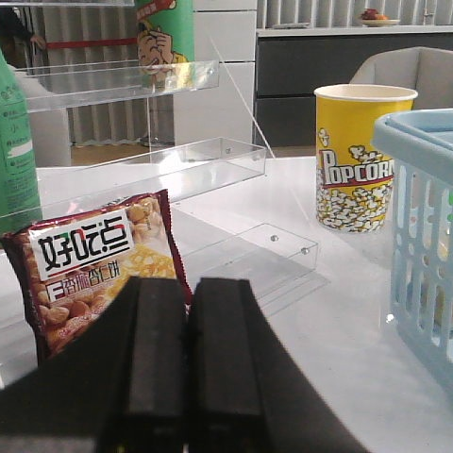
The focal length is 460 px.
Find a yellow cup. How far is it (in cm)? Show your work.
Location: (355, 174)
Endpoints: (365, 85), (365, 231)
Apparent size = 231 - 85 = 146 px
Real size ≈ 19.7 cm
Distance from the camera = focal length × real size / apparent size = 460 × 19.7 / 146 = 62.1 cm
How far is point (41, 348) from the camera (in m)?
0.339
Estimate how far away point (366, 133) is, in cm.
54.8
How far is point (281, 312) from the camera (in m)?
0.452
